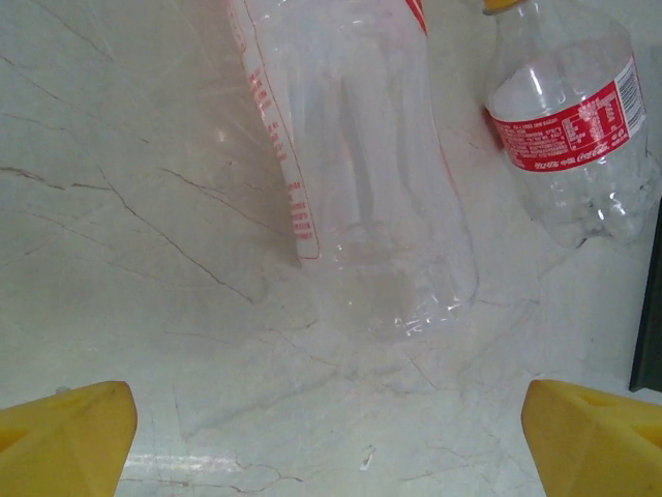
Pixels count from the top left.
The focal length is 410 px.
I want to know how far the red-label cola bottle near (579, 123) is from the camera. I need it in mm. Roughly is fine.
175

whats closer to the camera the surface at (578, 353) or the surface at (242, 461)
surface at (242, 461)

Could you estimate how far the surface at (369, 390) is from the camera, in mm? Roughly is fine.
189

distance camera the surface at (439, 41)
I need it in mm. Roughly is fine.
188

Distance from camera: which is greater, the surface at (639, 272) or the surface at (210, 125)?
surface at (639, 272)

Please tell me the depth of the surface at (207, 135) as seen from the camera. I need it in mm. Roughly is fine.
131

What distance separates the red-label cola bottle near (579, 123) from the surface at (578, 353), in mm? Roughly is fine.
221

